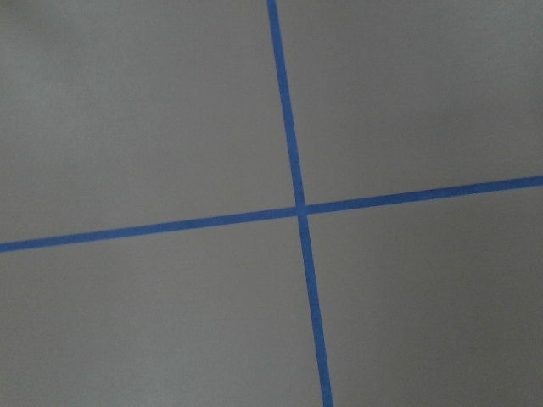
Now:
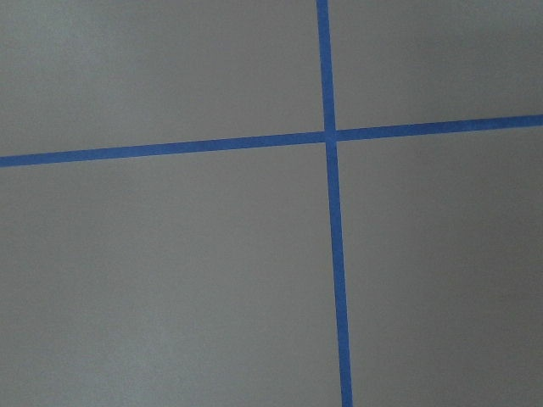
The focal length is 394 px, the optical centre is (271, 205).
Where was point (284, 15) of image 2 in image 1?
[254, 109]
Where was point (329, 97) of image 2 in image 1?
[298, 176]
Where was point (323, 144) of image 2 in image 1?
[295, 218]
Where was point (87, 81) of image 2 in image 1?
[88, 174]
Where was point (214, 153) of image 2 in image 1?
[200, 231]
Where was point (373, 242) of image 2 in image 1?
[346, 303]
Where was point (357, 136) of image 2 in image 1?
[325, 209]
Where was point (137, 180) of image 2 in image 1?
[134, 257]
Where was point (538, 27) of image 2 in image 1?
[477, 105]
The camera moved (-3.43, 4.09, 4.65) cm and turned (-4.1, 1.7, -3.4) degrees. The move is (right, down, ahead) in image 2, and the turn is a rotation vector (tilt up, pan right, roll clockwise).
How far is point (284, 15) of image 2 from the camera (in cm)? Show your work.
In image 1: (254, 109)
Lens distortion: small
Without the rotation = (254, 109) rotated by (4.1, -1.7, 3.4) degrees = (249, 77)
Disparity in y = 77 - 15 = 62 px
Pixels from centre = 77 - 205 = -128 px
Depth = (focal length × move down - pixels from centre × move ahead) / disparity = (394 × 4.09 - (-128) × 4.65) / 62 = (1611.46 - (-595.2)) / 62 = 2206.66 / 62 = 35.6 cm
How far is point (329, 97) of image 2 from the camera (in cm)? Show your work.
In image 1: (298, 176)
Lens distortion: small
Without the rotation = (298, 176) rotated by (4.1, -1.7, 3.4) degrees = (289, 149)
Disparity in y = 149 - 97 = 52 px
Pixels from centre = 149 - 205 = -56 px
Depth = (focal length × move down - pixels from centre × move ahead) / disparity = (394 × 4.09 - (-56) × 4.65) / 52 = (1611.46 - (-260.4)) / 52 = 1871.86 / 52 = 36.0 cm
